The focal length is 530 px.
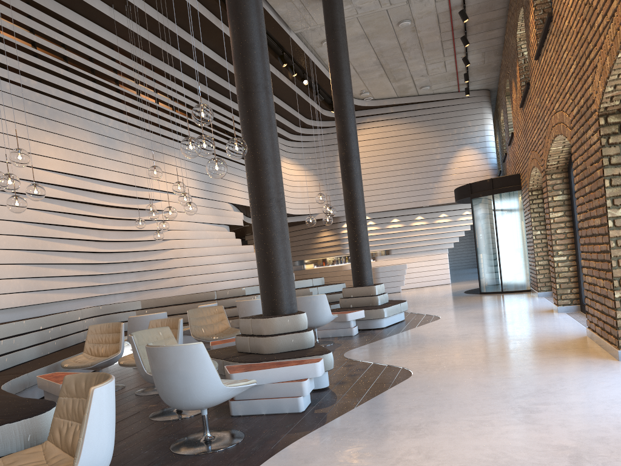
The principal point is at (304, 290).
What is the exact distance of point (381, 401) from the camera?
4.39 metres

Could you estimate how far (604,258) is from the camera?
506 centimetres

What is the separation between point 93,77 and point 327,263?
12.0 metres

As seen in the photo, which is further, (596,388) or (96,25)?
(96,25)

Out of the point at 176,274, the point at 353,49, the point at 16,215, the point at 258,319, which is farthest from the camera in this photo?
the point at 353,49

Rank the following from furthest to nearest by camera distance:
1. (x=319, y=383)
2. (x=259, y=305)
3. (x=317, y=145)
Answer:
1. (x=317, y=145)
2. (x=259, y=305)
3. (x=319, y=383)

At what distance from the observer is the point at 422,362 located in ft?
19.0

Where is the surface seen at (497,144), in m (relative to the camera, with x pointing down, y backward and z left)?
(-5.75, -20.94, -7.57)

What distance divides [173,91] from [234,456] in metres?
9.34

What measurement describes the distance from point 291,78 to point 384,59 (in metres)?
2.39

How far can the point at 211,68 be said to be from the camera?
447 inches

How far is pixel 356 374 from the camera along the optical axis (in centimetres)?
558

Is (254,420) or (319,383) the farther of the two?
(319,383)

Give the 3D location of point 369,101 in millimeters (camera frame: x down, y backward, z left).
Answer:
(-5912, -16712, -2042)

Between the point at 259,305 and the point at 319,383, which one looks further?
the point at 259,305

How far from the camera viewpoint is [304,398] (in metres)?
4.40

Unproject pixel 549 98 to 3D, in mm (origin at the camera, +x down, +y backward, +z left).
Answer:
(-2635, -7332, -3358)

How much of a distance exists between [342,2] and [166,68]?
140 inches

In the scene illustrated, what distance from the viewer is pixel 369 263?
9720mm

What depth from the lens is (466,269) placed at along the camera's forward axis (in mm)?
31462

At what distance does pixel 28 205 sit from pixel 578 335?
7076 millimetres

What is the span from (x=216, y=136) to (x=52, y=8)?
4904 millimetres

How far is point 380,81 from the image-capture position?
15117mm
